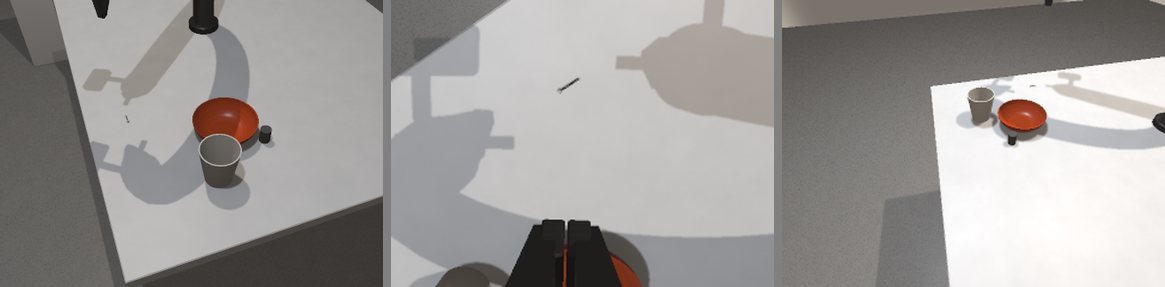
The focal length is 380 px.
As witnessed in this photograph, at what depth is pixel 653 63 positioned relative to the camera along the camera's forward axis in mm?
366

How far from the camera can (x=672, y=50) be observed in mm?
362

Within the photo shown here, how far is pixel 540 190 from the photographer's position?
16.30 inches

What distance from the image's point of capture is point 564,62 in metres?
0.36

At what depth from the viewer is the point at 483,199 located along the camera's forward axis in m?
0.42

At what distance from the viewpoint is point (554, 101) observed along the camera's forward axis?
37.8 centimetres

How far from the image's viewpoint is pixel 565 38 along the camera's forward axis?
1.165 ft

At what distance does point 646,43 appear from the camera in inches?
14.13
